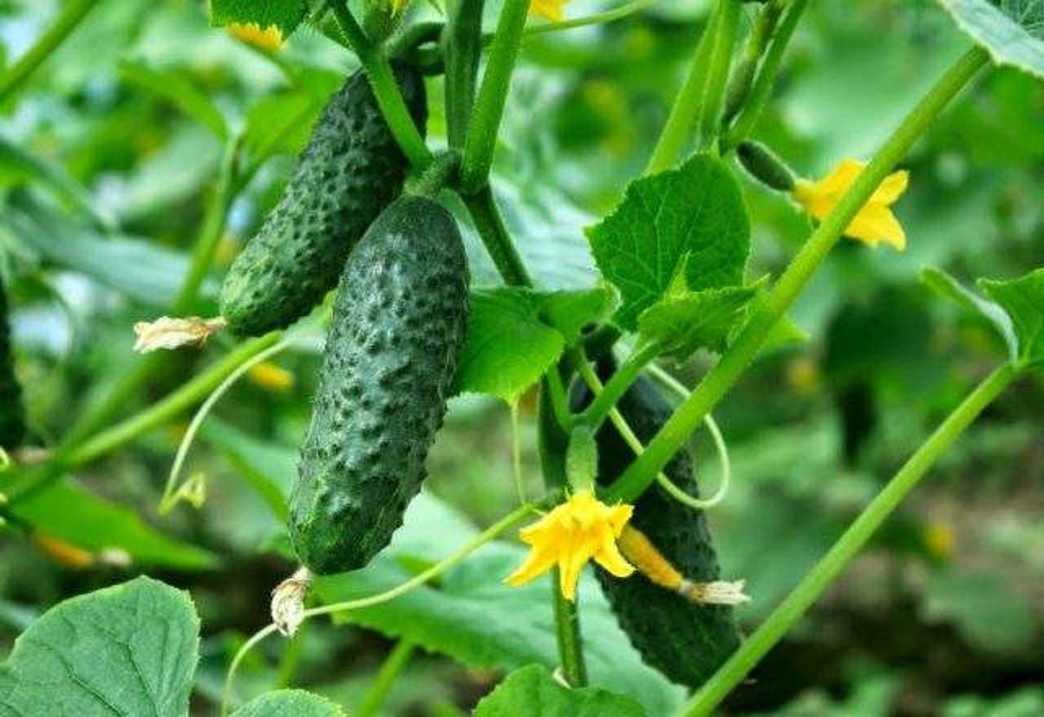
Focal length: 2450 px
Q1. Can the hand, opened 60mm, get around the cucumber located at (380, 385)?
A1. Yes

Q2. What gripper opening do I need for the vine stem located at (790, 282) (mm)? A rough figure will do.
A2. 6mm

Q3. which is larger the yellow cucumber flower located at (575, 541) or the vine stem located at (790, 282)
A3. The vine stem

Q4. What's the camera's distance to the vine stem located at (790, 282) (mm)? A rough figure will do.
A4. 688mm

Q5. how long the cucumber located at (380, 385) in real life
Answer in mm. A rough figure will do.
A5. 103mm

